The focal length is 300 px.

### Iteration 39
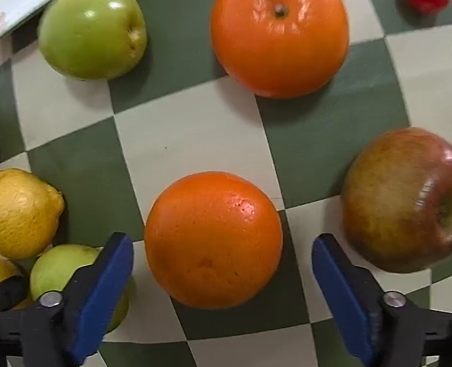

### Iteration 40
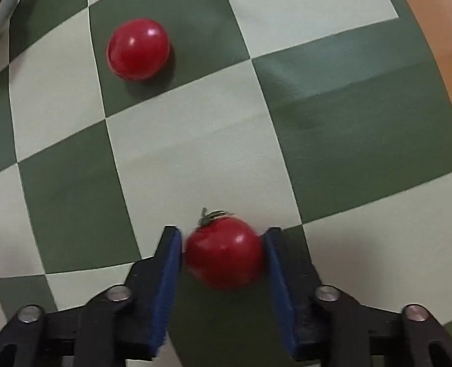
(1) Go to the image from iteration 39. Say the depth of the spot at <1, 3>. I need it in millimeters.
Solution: 160 millimetres
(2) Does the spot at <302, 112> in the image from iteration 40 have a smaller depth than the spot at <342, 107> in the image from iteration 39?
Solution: yes
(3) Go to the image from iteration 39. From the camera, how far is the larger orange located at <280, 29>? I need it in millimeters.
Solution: 104 millimetres
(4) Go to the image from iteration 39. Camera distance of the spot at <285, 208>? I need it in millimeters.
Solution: 160 millimetres
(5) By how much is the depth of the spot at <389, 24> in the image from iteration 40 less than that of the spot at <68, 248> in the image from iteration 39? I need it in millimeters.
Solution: 43 millimetres
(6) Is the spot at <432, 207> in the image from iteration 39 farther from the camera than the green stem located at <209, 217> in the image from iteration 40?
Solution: no
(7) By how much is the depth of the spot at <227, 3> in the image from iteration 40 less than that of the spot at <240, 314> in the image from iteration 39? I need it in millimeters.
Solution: 45 millimetres
